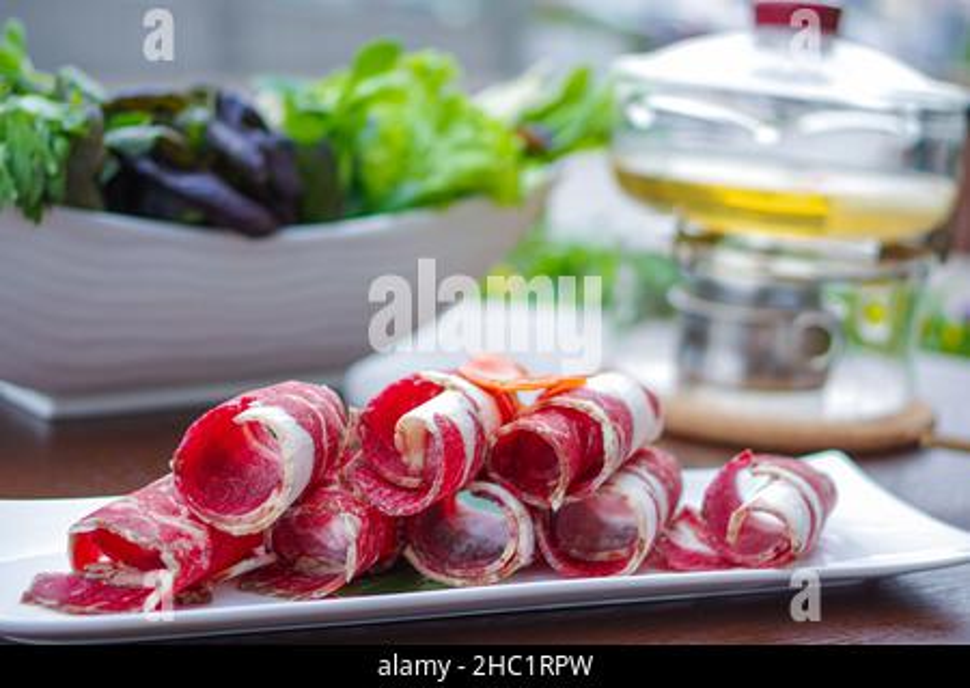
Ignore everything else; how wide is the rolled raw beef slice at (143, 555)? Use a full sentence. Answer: The rolled raw beef slice at (143, 555) is approximately 30 mm in width.
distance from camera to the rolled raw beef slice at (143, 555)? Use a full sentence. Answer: Relative to the camera, the rolled raw beef slice at (143, 555) sits at a depth of 518 mm.
